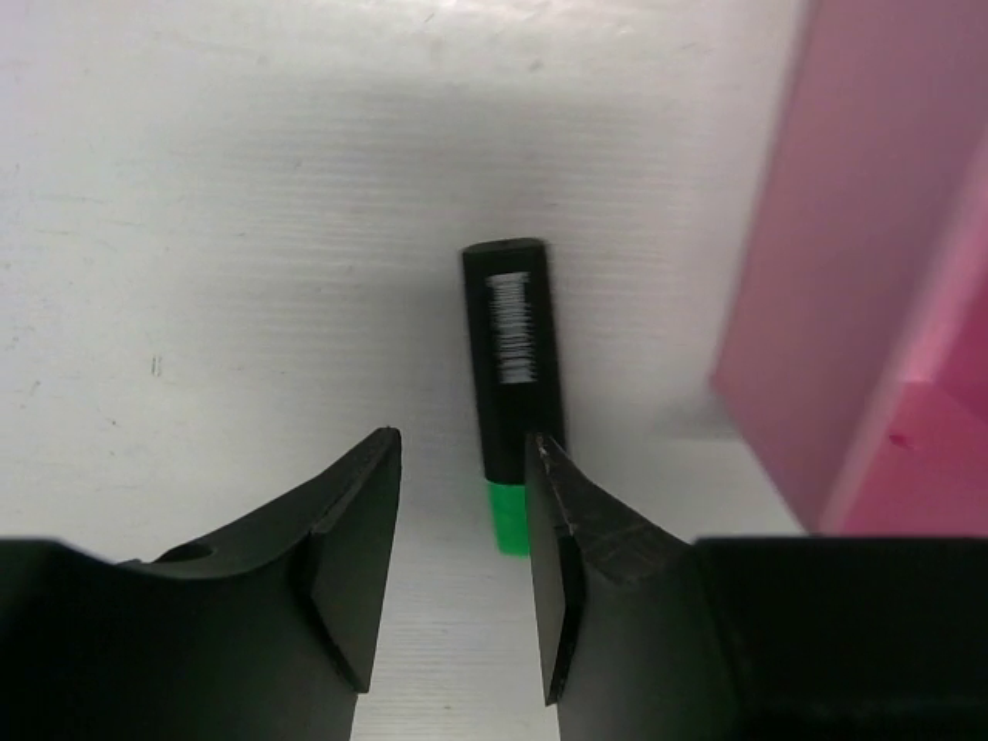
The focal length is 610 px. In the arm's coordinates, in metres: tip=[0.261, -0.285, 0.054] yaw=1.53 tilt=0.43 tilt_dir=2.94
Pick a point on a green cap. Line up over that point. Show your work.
Green cap: pixel (508, 521)
Spot straight below the gripper: (456, 371)
Error right in the image ≈ 0.016 m
Error up in the image ≈ -0.048 m
Image right, in the arm's axes = (cos(yaw), sin(yaw)) = (cos(1.53), sin(1.53)) = (0.041, 0.999)
Image up, in the arm's axes = (-sin(yaw), cos(yaw)) = (-0.999, 0.041)
Move = error right × image right + error up × image up = 0.016 × (0.041, 0.999) + (-0.048) × (-0.999, 0.041) = (0.049, 0.014) m
Goal = tip + move = (0.261, -0.285) + (0.049, 0.014) = (0.310, -0.271) m
Distance to move = √(0.049² + 0.014²) = 0.051 m
Already lined up (within 0.02 m)? 0.051 ≥ 0.02, so no
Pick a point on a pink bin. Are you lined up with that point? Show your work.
Pink bin: pixel (865, 294)
Spot straight below the gripper: (456, 371)
Error right in the image ≈ 0.079 m
Error up in the image ≈ 0.043 m
Image right, in the arm's axes = (cos(yaw), sin(yaw)) = (cos(1.53), sin(1.53)) = (0.041, 0.999)
Image up, in the arm's axes = (-sin(yaw), cos(yaw)) = (-0.999, 0.041)
Move = error right × image right + error up × image up = 0.079 × (0.041, 0.999) + 0.043 × (-0.999, 0.041) = (-0.040, 0.081) m
Goal = tip + move = (0.261, -0.285) + (-0.040, 0.081) = (0.221, -0.204) m
Distance to move = √((-0.040)² + 0.081²) = 0.090 m
Lined up (within 0.02 m)? 0.090 ≥ 0.02, so no
